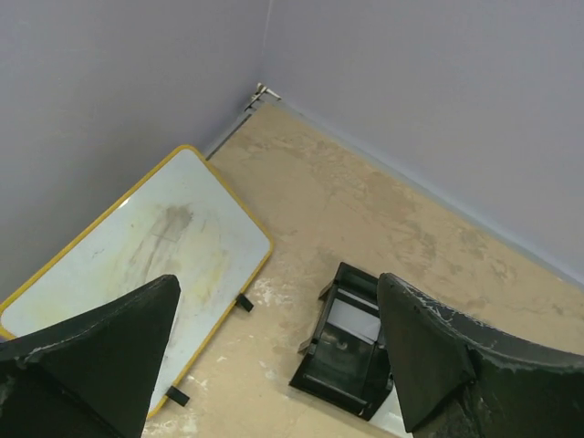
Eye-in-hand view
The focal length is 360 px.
Camera distance of the whiteboard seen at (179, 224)? A rough figure will do. Spell it out.

forty-seven centimetres

How far must the arm move sideways so the gripper is aligned with the whiteboard? A rough figure will do. Spell it out.

fifteen centimetres to the left

